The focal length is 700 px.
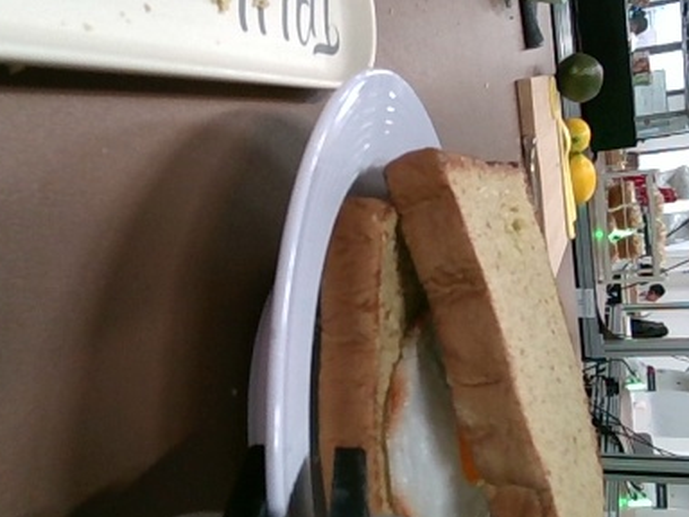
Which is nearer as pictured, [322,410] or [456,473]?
[322,410]

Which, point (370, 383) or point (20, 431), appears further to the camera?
point (370, 383)

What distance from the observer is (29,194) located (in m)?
0.13

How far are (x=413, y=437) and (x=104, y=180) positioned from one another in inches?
4.65

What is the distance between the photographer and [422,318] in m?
0.22

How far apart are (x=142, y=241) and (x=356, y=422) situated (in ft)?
0.25

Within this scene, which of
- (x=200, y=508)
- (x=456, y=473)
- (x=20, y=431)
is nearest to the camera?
(x=20, y=431)

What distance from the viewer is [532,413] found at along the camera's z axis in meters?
0.20

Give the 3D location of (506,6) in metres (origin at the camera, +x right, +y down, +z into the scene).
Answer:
(0.173, -0.268, 0.731)

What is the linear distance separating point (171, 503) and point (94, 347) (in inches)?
1.79

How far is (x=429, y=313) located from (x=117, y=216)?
0.11 m

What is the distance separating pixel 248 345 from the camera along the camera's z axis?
0.20m

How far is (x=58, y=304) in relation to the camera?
138 millimetres

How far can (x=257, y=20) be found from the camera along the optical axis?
0.22m

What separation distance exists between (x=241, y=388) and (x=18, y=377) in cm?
7.6

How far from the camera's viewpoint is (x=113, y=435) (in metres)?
0.15

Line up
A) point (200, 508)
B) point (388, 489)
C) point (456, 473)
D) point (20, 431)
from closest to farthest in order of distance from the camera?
point (20, 431), point (200, 508), point (388, 489), point (456, 473)

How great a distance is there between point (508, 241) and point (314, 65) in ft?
0.32

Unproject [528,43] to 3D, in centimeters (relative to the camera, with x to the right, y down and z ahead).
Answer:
(22.7, -26.5, 85.2)

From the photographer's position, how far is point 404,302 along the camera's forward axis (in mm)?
213

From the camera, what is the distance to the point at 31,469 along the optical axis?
13.0 cm

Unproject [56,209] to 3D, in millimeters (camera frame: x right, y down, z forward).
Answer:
(-58, -10, 139)

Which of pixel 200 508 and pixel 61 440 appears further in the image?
pixel 200 508
